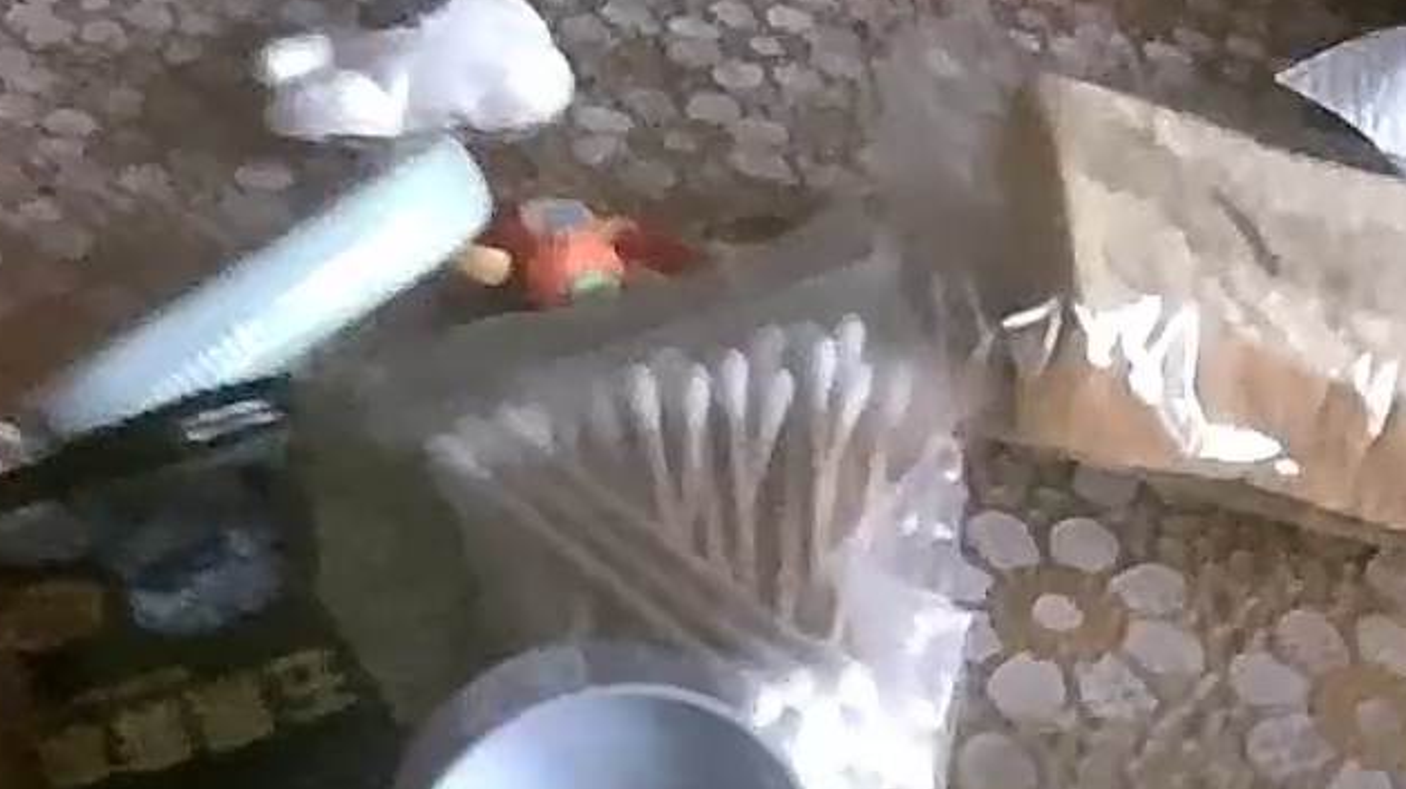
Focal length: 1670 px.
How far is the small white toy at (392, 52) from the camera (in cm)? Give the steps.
Physical size ≈ 5.7 cm
Opposite edges: (257, 59), (556, 45)
Size in the image = √((556 - 257)² + (59 - 45)²) = 299 px
Distance from the camera = focal length · physical size / size in the image = 1670 · 5.7 / 299 = 31.8 cm
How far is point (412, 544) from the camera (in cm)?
21.2
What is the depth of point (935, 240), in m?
0.26
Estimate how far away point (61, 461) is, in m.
0.21
